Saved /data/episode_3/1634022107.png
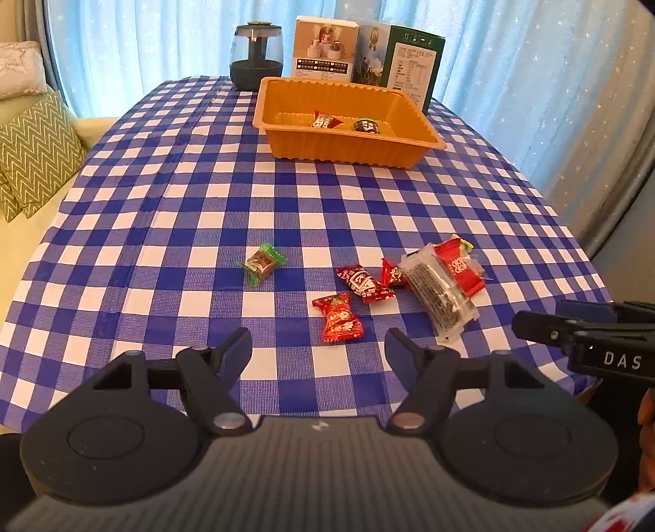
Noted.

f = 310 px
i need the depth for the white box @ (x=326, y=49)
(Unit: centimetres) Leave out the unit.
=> 54.1
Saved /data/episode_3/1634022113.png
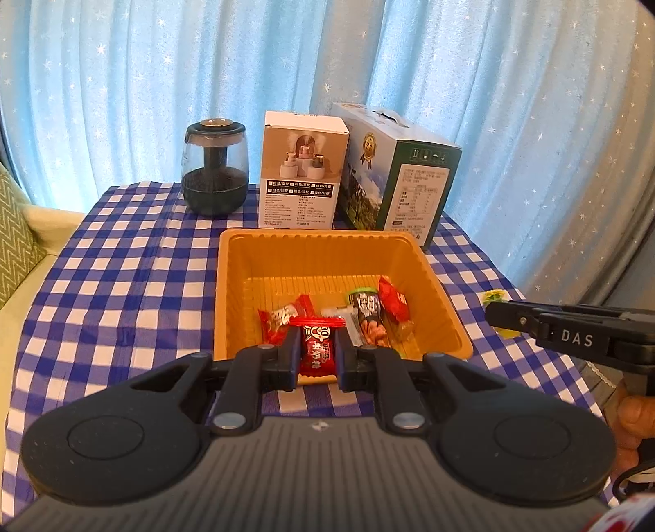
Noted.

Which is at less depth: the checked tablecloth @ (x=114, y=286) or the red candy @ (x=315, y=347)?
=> red candy
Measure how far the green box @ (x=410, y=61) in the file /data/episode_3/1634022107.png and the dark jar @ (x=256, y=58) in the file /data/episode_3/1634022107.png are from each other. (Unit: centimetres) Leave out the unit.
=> 34.3
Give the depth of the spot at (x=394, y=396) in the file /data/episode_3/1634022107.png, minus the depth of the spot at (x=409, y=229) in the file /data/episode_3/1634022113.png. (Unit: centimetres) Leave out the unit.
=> -28.3
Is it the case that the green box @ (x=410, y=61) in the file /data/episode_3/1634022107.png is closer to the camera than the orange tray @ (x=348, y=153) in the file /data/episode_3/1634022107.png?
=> No.
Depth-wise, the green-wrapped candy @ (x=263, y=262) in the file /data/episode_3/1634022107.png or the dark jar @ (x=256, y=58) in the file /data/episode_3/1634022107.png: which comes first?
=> green-wrapped candy
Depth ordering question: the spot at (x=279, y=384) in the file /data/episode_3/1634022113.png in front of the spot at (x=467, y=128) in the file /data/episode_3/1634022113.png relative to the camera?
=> Yes.
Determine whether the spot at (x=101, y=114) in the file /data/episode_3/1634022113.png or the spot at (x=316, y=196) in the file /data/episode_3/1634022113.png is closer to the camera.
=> spot at (x=316, y=196) in the file /data/episode_3/1634022113.png
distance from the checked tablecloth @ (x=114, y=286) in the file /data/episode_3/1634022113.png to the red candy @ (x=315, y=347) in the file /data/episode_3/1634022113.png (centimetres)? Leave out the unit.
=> 36.7
